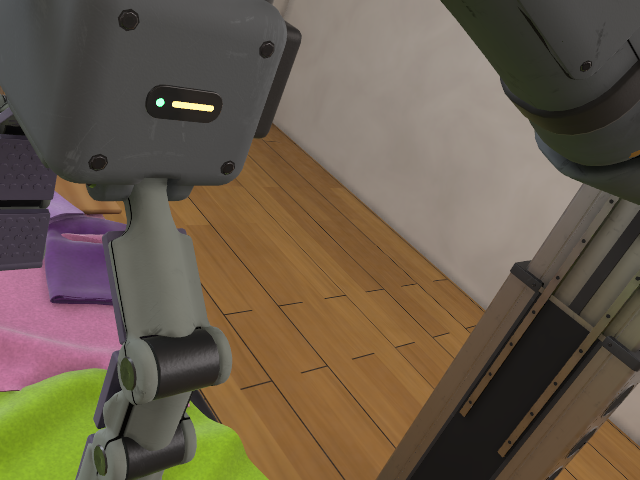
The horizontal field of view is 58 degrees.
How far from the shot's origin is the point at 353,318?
228.8 cm

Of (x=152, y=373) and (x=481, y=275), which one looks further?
(x=481, y=275)

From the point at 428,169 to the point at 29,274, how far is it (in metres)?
2.540

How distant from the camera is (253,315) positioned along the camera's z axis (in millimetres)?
2062

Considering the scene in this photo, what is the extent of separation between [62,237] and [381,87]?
2707mm

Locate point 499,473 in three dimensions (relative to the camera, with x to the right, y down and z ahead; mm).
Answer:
(263, 342, 853)

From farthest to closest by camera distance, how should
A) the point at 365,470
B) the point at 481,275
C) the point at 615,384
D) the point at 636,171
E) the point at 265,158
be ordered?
the point at 265,158, the point at 481,275, the point at 365,470, the point at 615,384, the point at 636,171

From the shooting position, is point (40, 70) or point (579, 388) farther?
point (579, 388)

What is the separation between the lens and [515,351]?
826mm

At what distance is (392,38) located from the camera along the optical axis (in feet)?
10.191

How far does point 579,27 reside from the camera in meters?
0.184

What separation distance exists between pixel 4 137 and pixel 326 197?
2980 mm

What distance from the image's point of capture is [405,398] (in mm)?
1998

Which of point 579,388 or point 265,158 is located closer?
point 579,388

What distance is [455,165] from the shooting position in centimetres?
285.8

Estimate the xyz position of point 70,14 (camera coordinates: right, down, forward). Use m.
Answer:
(-0.049, -0.044, 0.114)

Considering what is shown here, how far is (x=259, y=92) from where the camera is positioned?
0.472 ft

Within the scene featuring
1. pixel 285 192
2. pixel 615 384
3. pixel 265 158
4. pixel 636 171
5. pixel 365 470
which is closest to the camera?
pixel 636 171

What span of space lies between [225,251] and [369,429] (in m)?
0.930

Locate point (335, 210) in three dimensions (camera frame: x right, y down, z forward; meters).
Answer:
(0.082, -0.156, 3.081)

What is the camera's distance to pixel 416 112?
3.015 metres

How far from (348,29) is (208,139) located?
3.410m

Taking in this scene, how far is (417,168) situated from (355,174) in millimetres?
443
